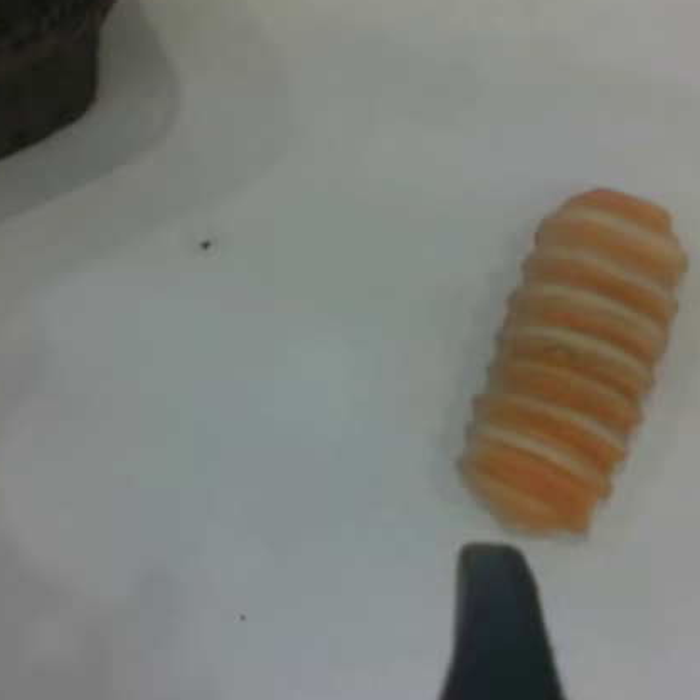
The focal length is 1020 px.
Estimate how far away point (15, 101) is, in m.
0.489
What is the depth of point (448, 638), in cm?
40.5
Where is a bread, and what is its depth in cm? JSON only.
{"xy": [584, 335], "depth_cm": 39.7}
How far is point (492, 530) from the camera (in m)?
0.418
